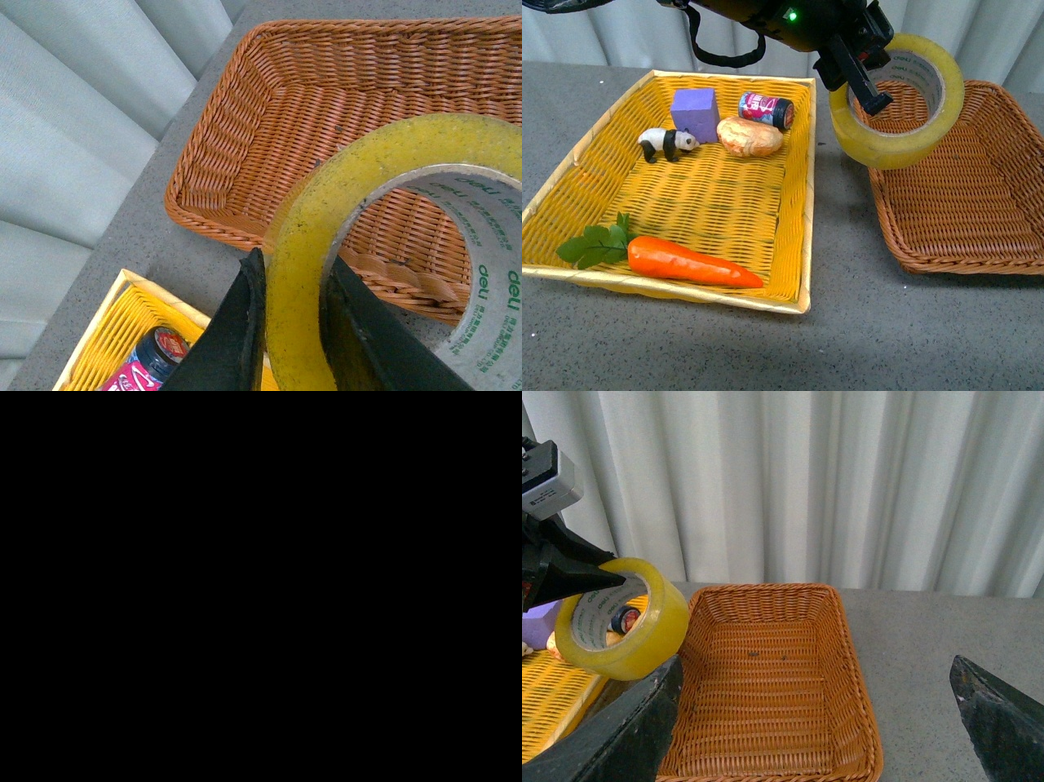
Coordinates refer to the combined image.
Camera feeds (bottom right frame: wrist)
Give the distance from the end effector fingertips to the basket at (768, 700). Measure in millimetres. 341 millimetres
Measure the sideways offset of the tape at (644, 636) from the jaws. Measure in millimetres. 127 millimetres to the left
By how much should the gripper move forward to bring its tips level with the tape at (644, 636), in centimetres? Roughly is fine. 14 centimetres
